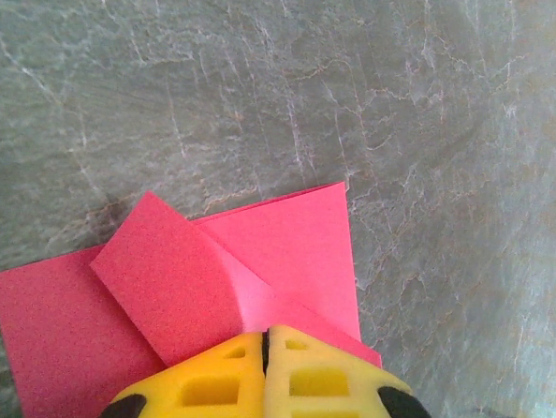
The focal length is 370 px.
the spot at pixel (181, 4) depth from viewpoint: 0.08 metres.
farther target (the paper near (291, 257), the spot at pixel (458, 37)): The spot at pixel (458, 37).
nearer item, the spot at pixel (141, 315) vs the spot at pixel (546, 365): The spot at pixel (141, 315).
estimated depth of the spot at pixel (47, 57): 0.06 metres.
